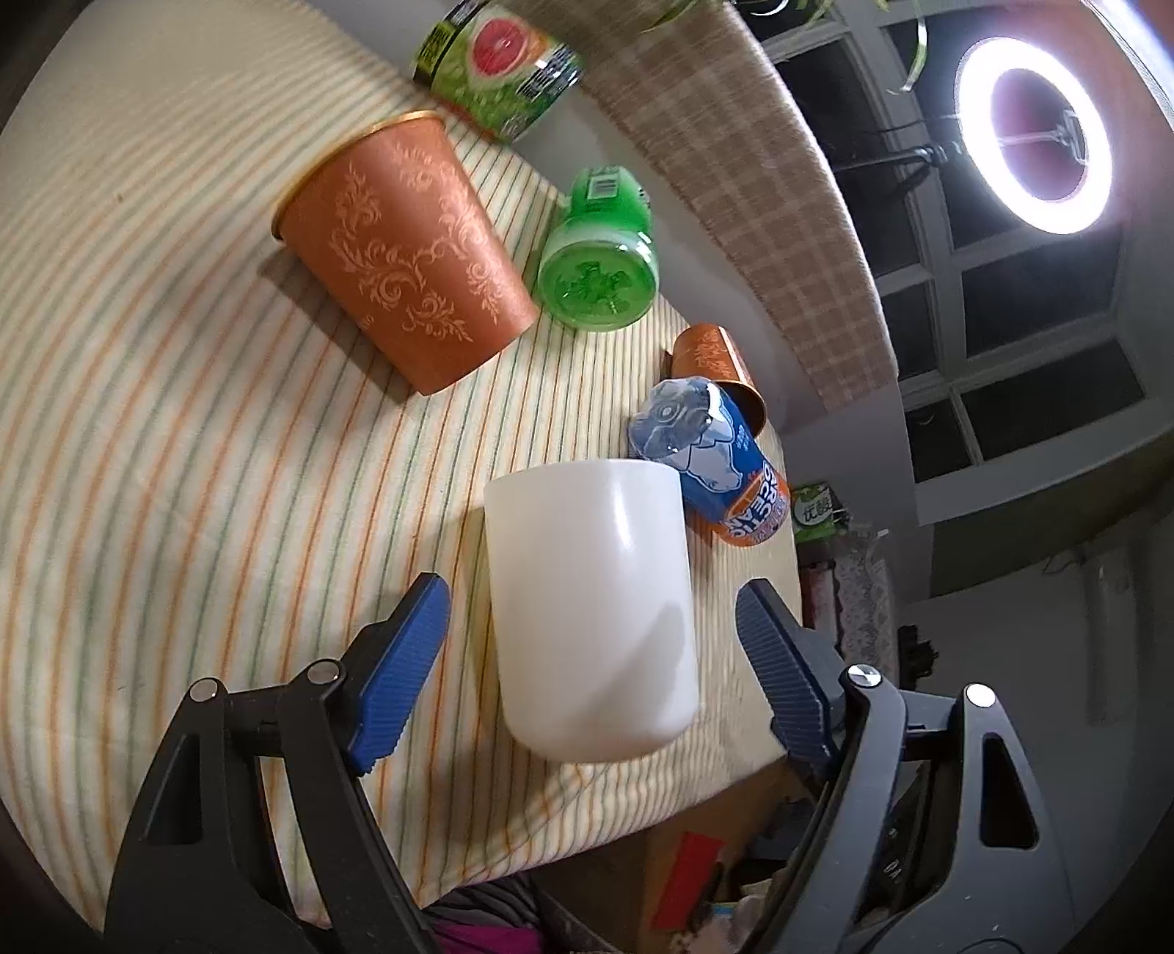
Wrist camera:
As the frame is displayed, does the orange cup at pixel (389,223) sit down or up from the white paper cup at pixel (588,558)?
Up
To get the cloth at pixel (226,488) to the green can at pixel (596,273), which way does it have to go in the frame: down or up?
Up
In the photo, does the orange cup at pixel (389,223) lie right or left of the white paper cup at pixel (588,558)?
Left
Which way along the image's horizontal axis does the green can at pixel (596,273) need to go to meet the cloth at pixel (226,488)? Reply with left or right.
Left
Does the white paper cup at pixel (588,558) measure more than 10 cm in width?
No
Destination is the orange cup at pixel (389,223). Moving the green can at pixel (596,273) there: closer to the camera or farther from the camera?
Closer
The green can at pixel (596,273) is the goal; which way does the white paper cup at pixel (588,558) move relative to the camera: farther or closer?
Farther
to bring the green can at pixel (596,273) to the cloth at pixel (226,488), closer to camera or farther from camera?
Closer
